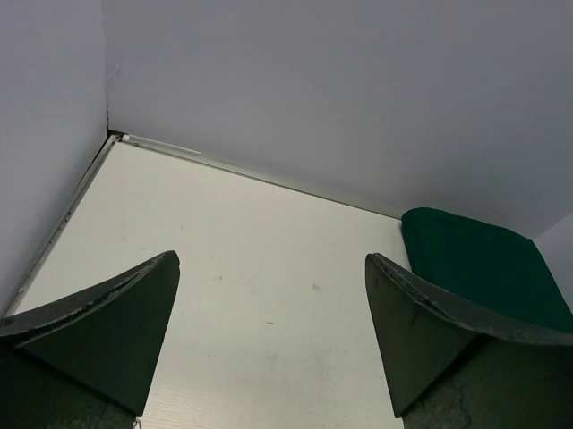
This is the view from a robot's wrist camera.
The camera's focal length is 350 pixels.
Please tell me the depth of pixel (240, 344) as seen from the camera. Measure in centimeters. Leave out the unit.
58.5
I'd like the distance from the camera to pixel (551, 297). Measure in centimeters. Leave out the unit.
81.0
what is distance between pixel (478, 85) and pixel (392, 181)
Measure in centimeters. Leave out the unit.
28.7
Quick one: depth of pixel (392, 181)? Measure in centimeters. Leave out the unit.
88.4
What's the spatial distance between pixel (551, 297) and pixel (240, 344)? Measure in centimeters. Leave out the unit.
73.0
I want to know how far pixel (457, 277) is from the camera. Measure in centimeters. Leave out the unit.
74.9
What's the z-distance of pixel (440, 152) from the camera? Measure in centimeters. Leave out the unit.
80.3
